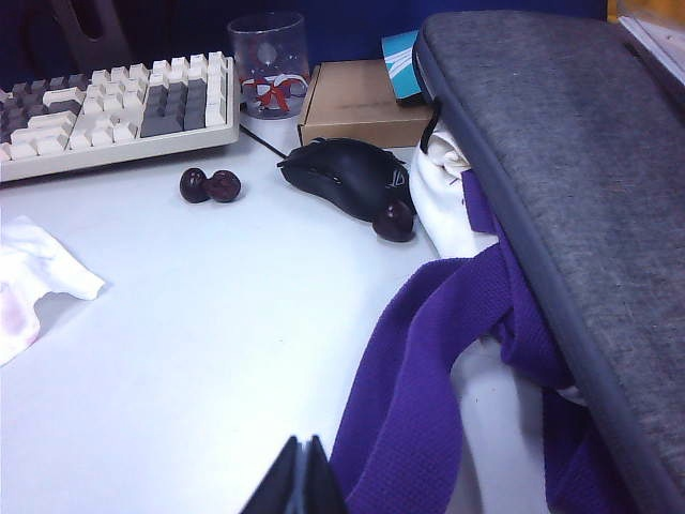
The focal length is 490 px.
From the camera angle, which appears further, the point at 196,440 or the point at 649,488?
the point at 196,440

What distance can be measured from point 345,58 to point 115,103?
263mm

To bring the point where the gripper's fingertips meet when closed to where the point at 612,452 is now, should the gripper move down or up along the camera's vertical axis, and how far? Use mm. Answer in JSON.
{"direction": "down", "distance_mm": 28}

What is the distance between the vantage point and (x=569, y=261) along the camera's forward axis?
194mm

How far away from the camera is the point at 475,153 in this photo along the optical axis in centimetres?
26.6

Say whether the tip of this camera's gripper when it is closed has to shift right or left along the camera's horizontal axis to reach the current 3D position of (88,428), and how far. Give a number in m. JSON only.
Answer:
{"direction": "left", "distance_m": 0.122}

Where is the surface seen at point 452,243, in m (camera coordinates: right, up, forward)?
(0.063, 0.007, 0.296)

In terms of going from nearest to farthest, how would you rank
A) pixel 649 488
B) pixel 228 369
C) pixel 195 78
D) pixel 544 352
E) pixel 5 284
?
pixel 649 488
pixel 544 352
pixel 228 369
pixel 5 284
pixel 195 78

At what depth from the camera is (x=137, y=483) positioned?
22.2 cm

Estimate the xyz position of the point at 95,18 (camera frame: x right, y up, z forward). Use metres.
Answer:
(-0.266, 0.249, 0.514)

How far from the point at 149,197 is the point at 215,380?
0.225 metres

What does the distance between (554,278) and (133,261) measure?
28.7 centimetres

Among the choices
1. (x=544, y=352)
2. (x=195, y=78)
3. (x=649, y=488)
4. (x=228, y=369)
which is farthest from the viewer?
(x=195, y=78)

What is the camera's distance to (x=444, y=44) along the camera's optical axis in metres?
0.342

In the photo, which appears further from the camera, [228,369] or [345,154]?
[345,154]

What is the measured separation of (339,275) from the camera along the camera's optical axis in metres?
0.323

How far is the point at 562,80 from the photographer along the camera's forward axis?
29.5 centimetres

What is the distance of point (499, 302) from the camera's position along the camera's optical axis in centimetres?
23.5

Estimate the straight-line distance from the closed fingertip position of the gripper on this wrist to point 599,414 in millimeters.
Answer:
118

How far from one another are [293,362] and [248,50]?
0.358 metres

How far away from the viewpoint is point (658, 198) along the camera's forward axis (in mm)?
216

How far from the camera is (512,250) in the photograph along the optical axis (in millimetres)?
229

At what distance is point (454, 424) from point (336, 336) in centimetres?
11.0

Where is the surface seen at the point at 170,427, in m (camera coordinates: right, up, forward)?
(-0.088, -0.086, 0.243)

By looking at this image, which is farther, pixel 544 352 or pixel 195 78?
pixel 195 78

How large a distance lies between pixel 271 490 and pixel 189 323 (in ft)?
0.771

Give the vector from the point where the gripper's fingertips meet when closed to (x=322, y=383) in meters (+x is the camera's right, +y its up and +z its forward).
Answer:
(-0.005, -0.030, 0.160)
